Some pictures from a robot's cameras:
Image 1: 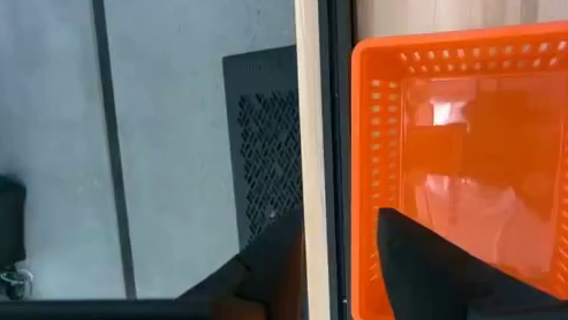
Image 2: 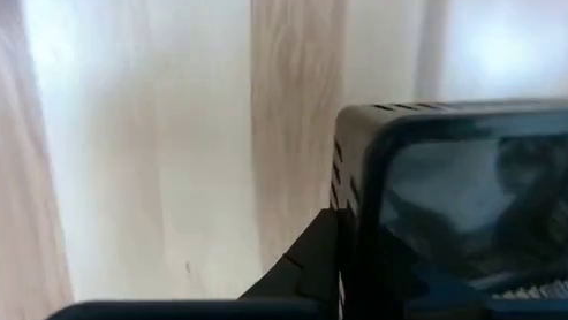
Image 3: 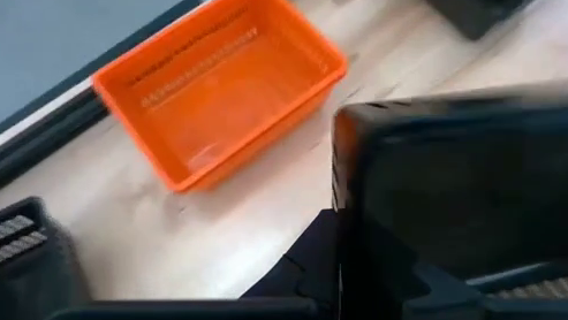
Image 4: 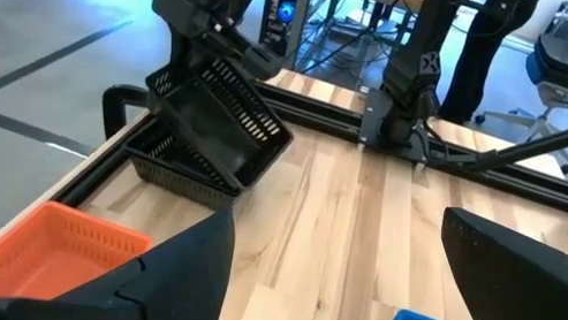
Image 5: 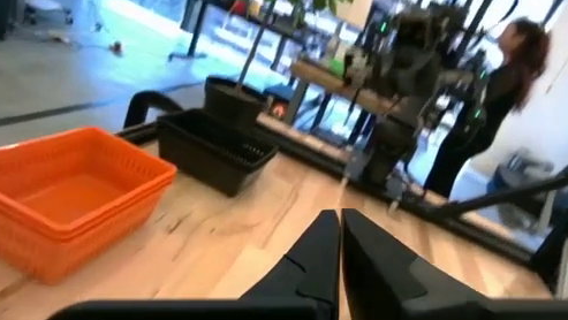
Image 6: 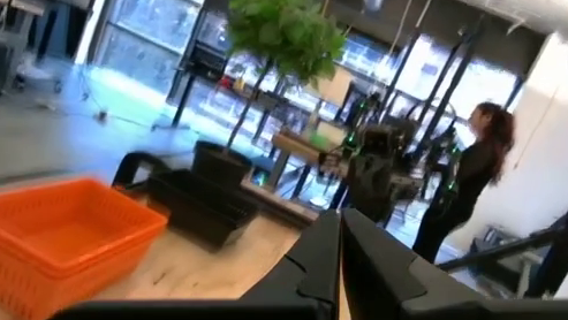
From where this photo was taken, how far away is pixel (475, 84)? 4.369 meters
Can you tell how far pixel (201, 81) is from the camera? 4.714 meters
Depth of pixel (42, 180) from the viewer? 2.331 meters
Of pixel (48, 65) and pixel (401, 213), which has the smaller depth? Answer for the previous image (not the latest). Pixel (401, 213)
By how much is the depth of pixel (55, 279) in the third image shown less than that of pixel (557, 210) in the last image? 3.895 meters
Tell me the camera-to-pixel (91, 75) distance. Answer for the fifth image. 3.101 meters
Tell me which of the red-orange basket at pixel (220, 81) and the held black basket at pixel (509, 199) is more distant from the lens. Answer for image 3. The red-orange basket
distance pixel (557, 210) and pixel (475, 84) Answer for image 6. 1.762 meters
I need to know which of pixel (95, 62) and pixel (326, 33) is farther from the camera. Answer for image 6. Pixel (95, 62)
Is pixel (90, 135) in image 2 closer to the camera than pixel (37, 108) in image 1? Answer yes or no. Yes
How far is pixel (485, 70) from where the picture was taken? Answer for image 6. 4.330 meters
